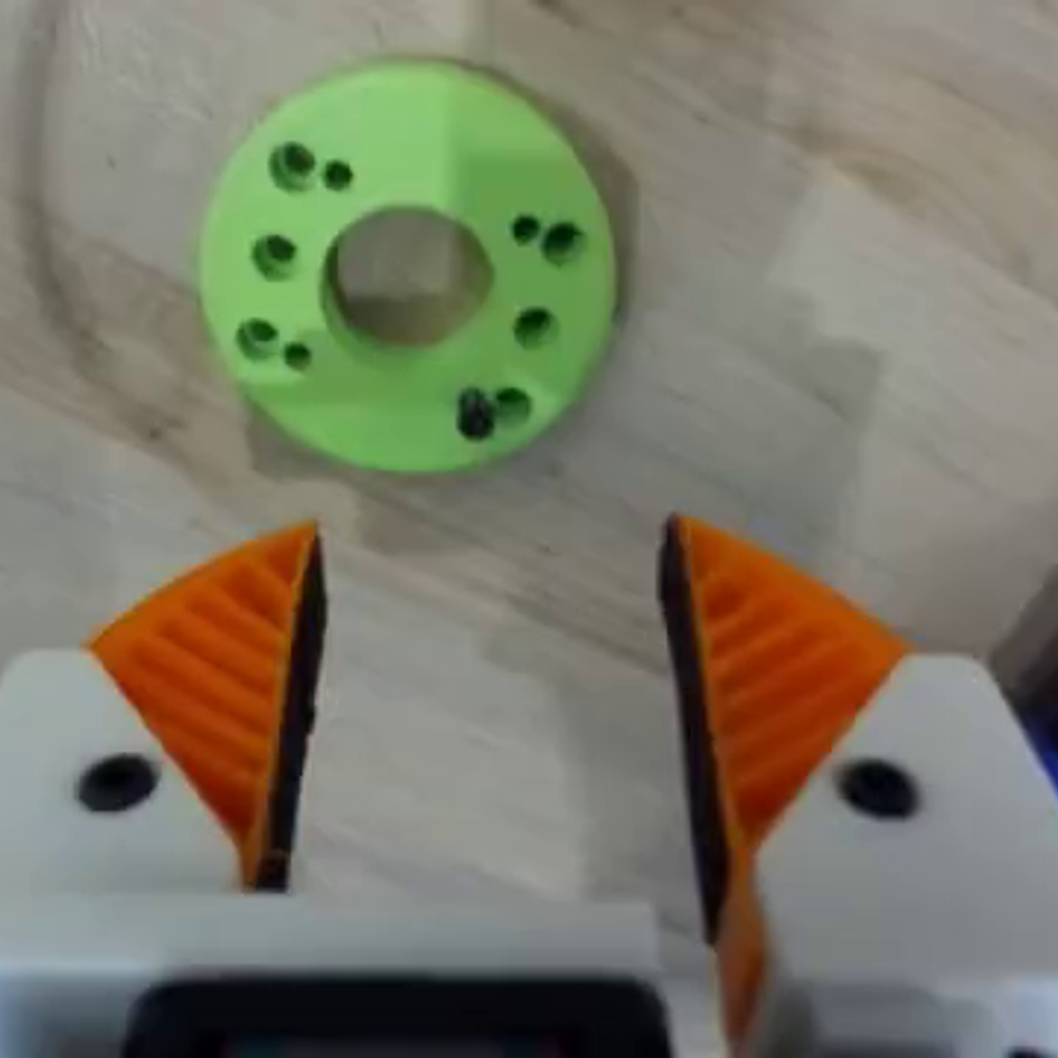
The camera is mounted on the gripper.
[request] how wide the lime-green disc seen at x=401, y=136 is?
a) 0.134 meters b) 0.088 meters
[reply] b
